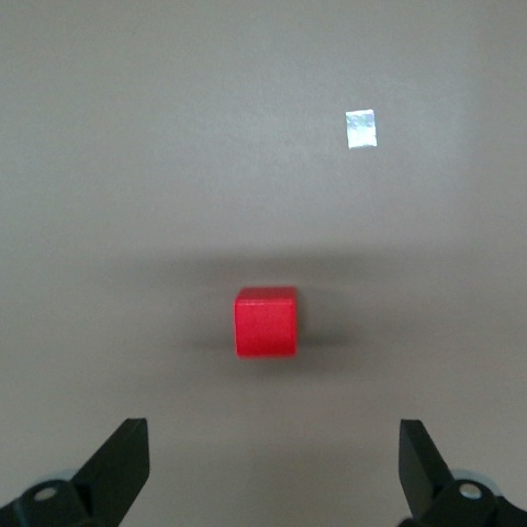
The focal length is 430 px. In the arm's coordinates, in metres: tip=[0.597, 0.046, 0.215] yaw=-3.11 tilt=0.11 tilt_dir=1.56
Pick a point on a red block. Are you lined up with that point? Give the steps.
Red block: at (266, 310)
Spot straight below the gripper: (290, 302)
Error right in the image ≈ -0.019 m
Error up in the image ≈ -0.005 m
Image right, in the arm's axes = (cos(yaw), sin(yaw)) = (cos(-3.11), sin(-3.11)) = (-1.000, -0.032)
Image up, in the arm's axes = (-sin(yaw), cos(yaw)) = (0.032, -1.000)
Move = error right × image right + error up × image up = -0.019 × (-1.000, -0.032) + (-0.005) × (0.032, -1.000) = (0.019, 0.006) m
New position = tip + move = (0.597, 0.046) + (0.019, 0.006) = (0.616, 0.052) m
Length of the move = √(0.019² + 0.006²) = 0.01992 m
Lined up (within 0.02 m)? 0.01992 < 0.02, so yes
